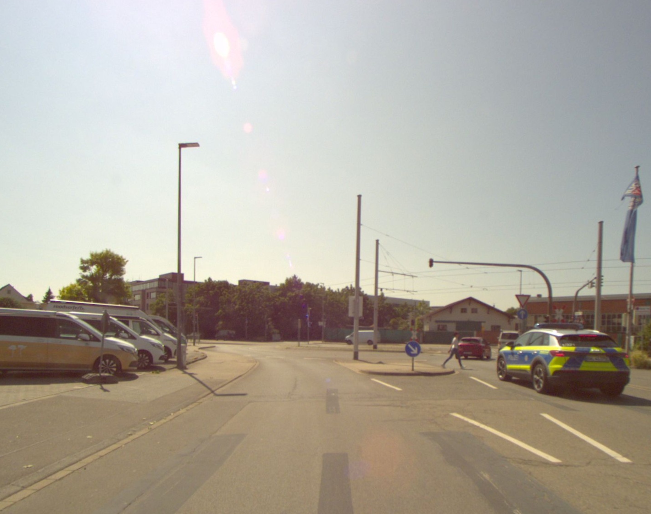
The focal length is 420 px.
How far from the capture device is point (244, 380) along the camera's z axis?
1426 centimetres

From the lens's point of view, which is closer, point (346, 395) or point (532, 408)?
point (532, 408)

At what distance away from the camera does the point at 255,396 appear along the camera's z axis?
35.3ft

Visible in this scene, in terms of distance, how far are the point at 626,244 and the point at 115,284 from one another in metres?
63.5

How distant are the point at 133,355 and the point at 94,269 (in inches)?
2287

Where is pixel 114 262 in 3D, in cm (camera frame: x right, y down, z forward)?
(-3148, 108, 6252)

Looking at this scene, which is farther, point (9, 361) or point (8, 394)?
point (9, 361)

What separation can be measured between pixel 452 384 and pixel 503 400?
2.92 metres

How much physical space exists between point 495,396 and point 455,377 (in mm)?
4525

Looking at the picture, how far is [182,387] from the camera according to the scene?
11.7m

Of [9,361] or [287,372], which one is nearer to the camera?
[9,361]

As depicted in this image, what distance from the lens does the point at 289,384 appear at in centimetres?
1302

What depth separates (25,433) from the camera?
615cm

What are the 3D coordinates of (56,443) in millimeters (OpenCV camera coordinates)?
(-4079, 2786, 5776)

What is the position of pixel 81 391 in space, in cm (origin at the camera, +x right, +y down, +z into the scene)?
(-631, 343, 1013)

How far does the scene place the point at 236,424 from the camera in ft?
24.3

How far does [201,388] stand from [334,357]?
51.5 ft

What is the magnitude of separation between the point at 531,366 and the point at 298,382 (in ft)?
23.1

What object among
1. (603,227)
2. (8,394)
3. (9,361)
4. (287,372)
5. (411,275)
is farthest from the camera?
(411,275)

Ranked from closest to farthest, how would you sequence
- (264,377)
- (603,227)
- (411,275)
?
1. (264,377)
2. (603,227)
3. (411,275)

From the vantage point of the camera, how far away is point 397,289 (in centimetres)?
3995

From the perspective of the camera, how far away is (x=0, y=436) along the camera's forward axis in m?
5.93

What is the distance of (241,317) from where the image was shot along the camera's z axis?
76468 millimetres
